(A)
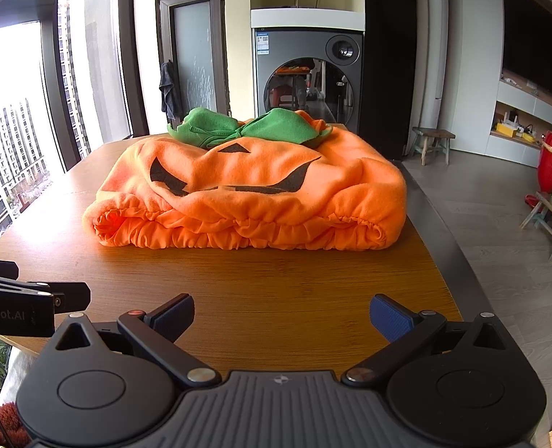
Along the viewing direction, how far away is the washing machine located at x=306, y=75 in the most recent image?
143 cm
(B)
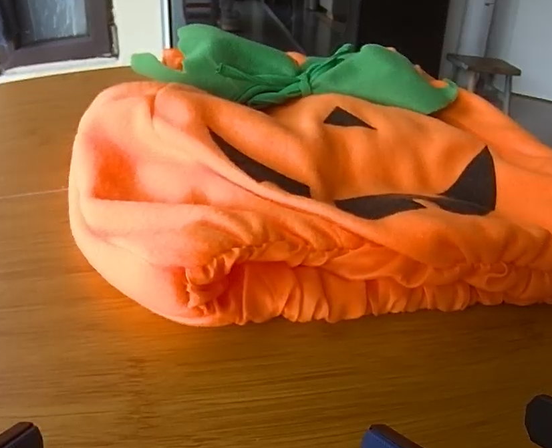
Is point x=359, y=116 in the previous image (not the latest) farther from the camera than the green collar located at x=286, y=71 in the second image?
yes
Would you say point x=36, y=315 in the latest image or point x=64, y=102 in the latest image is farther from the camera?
point x=64, y=102 in the latest image
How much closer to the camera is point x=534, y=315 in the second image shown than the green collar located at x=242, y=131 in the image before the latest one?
15 cm
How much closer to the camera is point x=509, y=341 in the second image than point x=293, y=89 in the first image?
123 cm
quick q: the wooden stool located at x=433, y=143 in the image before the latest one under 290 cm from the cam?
yes
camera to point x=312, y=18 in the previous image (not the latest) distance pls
123 cm
